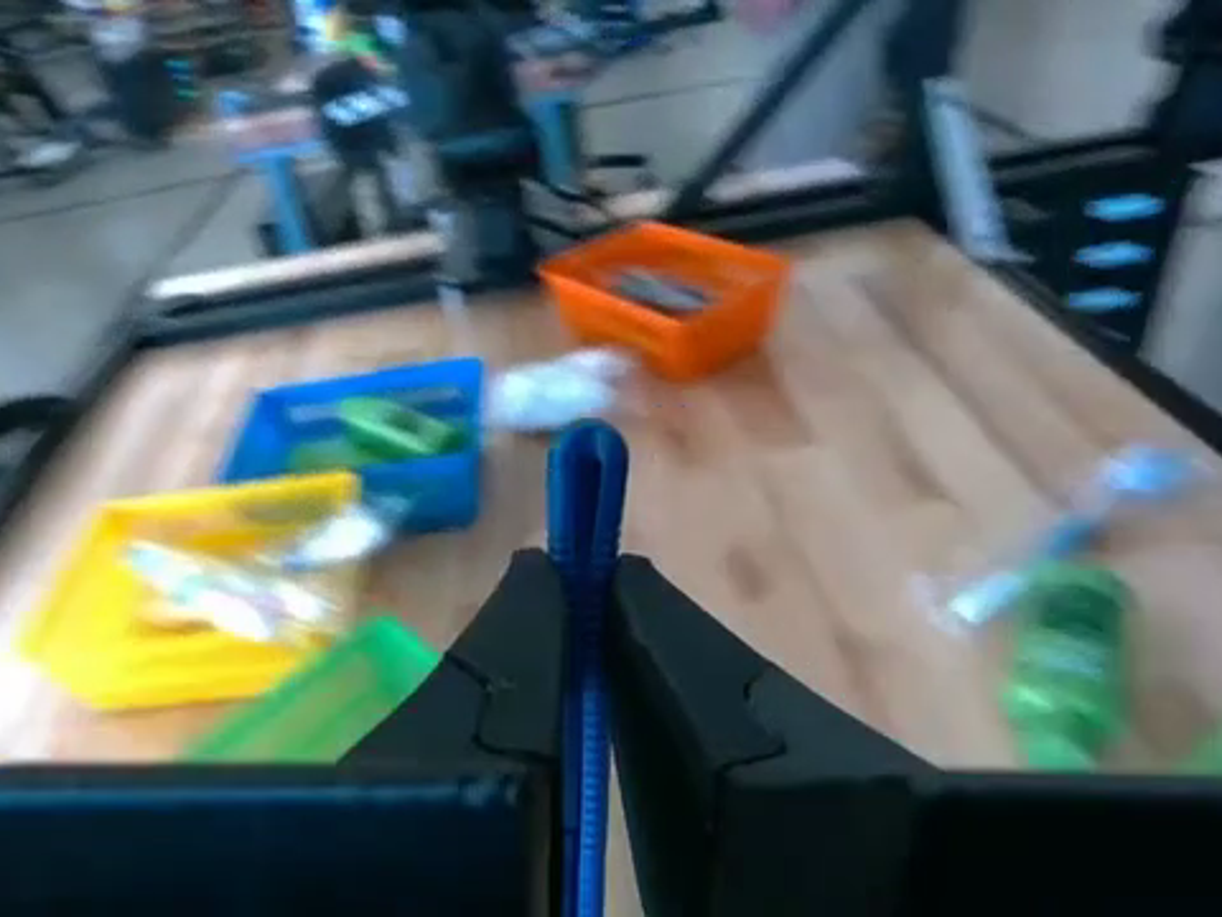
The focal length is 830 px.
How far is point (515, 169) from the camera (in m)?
0.69
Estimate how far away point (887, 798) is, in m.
0.04
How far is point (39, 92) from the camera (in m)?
4.41
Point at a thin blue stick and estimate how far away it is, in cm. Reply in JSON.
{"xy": [591, 454], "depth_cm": 10.2}
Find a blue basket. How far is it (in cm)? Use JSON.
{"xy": [291, 419], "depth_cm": 55.4}
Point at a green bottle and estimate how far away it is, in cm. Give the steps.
Pixel: (1067, 678)
Edges: (1010, 664), (1127, 670)
Size in pixels = sqrt((1127 - 1010)**2 + (670 - 664)**2) = 117 px
True size ~ 4.5 cm
Depth = focal length * true size / size in pixels = 830 * 4.5 / 117 = 31.9 cm
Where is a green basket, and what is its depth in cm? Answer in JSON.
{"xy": [332, 701], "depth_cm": 34.6}
